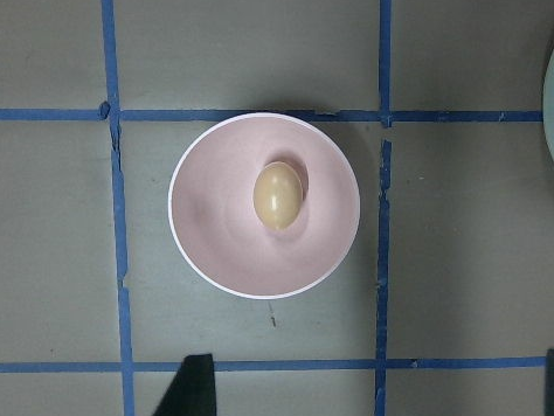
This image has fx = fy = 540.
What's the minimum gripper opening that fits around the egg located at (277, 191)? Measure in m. About 0.042 meters, judging by the image.
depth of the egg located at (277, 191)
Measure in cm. Maybe 45.4 centimeters.
